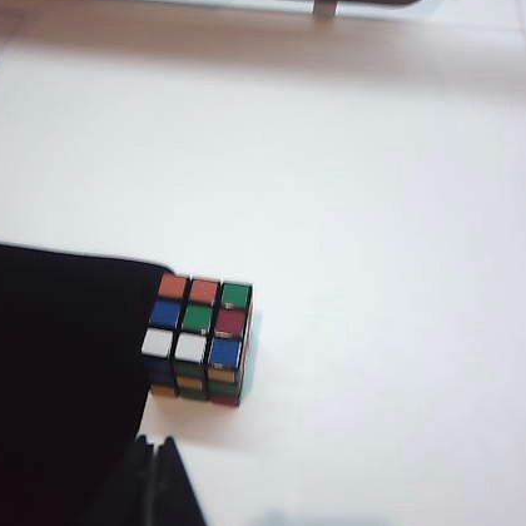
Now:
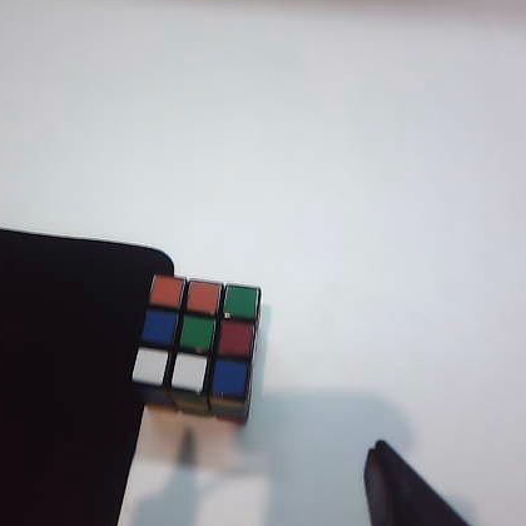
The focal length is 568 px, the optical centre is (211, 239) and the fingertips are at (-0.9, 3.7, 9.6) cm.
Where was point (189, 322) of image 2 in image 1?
[191, 309]
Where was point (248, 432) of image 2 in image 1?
[240, 414]
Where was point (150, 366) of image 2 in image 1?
[157, 342]
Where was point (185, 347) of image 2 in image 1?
[187, 328]
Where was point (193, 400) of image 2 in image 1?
[193, 374]
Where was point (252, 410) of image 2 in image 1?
[243, 395]
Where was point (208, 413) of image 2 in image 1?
[205, 397]
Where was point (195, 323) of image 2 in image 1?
[196, 310]
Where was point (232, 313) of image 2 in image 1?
[227, 303]
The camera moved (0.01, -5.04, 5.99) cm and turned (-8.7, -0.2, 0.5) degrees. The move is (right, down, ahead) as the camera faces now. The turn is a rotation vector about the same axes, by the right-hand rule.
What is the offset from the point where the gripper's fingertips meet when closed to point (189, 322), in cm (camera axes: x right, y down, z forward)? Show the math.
Same point in image 1: (191, 309)
Lens distortion: small
With the camera's turn undone = (191, 309) rotated by (8.7, 0.2, -0.5) degrees = (193, 223)
Parallax in y = 223 - 322 = -99 px
Pixels from centre = 223 - 239 = -16 px
Depth = (focal length * move down - pixels from centre * move ahead) / parallax = (568 * (-5.04) - (-16) * 5.99) / (-99) = (-2862.72 - (-95.84)) / (-99) = -2766.88 / (-99) = 27.9 cm
Right of the camera = (x - centre x) * depth / focal length = (189 - 211) * 27.9 / 568 = -1.1 cm
Down from the camera = (y - centre y) * depth / focal length = (322 - 239) * 27.9 / 568 = 4.1 cm
Offset = (right, down, depth) - fingertips = (-1.1, 4.1, 27.9) - (-0.9, 3.7, 9.6) = (-0.2, 0.4, 18.3) cm
Is that point where the fingertips would close? no
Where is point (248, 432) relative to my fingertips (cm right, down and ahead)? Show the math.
Same point in image 1: (240, 414)
Lens distortion: small
With the camera's turn undone = (240, 414) rotated by (8.7, 0.2, -0.5) degrees = (242, 323)
Parallax in y = 323 - 432 = -109 px
Pixels from centre = 323 - 239 = 84 px
Depth = (focal length * move down - pixels from centre * move ahead) / parallax = (568 * (-5.04) - 84 * 5.99) / (-109) = (-2862.72 - 503.16) / (-109) = -3365.88 / (-109) = 30.9 cm
Right of the camera = (x - centre x) * depth / focal length = (248 - 211) * 30.9 / 568 = 2.0 cm
Down from the camera = (y - centre y) * depth / focal length = (432 - 239) * 30.9 / 568 = 10.5 cm
Offset = (right, down, depth) - fingertips = (2.0, 10.5, 30.9) - (-0.9, 3.7, 9.6) = (2.9, 6.8, 21.3) cm
Is that point where the fingertips would close? no
